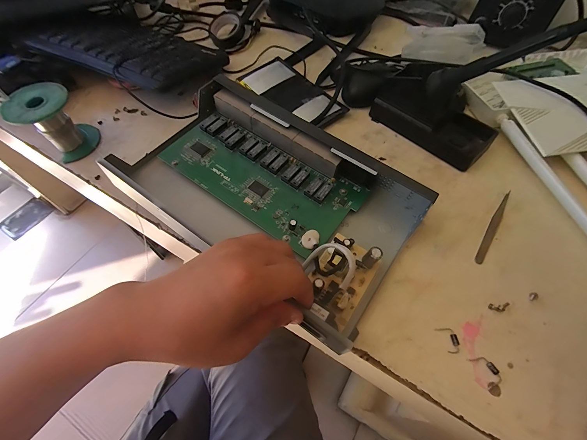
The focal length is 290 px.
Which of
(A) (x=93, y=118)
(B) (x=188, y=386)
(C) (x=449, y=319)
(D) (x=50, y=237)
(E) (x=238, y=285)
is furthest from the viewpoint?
(D) (x=50, y=237)

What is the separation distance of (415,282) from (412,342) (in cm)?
5.5

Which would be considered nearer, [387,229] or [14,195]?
[387,229]

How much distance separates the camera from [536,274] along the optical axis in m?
0.28

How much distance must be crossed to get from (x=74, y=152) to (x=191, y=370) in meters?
0.36

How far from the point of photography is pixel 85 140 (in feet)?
1.18

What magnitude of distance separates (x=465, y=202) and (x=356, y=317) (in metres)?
0.19

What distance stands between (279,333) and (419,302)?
201mm

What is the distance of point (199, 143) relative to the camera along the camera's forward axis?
1.103 ft

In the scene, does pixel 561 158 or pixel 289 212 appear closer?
pixel 289 212

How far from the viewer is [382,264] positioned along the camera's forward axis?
0.946ft

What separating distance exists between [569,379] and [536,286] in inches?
3.12

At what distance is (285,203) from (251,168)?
0.06 meters

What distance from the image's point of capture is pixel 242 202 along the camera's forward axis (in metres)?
0.30

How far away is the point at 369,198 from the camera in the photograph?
327mm

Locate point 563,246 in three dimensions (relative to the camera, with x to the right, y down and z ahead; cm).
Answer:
(28.3, 2.8, 30.0)

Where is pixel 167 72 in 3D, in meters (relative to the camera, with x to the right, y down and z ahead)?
(-0.164, -0.192, 0.374)

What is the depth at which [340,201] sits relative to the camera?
31.2 cm

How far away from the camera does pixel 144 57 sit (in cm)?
38.8

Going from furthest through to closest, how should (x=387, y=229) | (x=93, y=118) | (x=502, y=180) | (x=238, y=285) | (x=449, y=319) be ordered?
(x=93, y=118)
(x=502, y=180)
(x=387, y=229)
(x=449, y=319)
(x=238, y=285)

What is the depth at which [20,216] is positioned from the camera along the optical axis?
3.695 ft

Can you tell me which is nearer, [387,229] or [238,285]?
[238,285]

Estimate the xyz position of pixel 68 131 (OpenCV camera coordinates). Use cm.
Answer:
(-27.2, -10.7, 34.6)
